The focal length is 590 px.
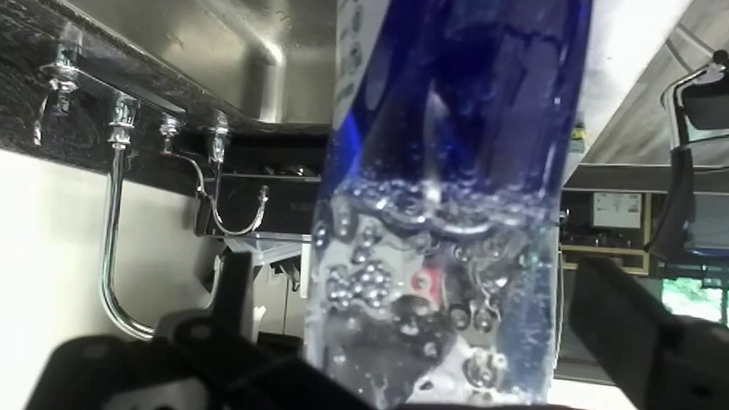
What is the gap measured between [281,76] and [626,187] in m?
5.01

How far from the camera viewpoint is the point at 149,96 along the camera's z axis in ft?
2.25

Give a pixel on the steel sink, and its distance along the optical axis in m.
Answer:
[188,17], 0.685 m

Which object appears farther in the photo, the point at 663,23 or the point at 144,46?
the point at 144,46

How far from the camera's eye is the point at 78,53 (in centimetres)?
56.2

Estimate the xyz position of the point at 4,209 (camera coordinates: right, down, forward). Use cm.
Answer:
(-37.4, 0.4, 58.1)

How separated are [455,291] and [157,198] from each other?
2.578 feet

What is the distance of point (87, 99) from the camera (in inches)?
26.31

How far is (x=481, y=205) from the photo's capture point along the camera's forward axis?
0.475 feet

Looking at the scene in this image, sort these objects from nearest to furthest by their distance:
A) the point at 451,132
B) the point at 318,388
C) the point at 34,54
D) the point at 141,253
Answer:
1. the point at 318,388
2. the point at 451,132
3. the point at 34,54
4. the point at 141,253

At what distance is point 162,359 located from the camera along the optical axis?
11.0cm

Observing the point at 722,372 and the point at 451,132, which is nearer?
the point at 722,372

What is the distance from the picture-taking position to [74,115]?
0.65 metres

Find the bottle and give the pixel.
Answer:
[460, 96]

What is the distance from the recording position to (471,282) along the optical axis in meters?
0.15

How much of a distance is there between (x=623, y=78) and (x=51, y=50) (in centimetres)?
54.8

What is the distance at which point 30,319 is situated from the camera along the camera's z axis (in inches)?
24.73

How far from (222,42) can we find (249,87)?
0.10m

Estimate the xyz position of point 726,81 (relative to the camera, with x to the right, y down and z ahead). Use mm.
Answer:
(1053, -363, 1841)
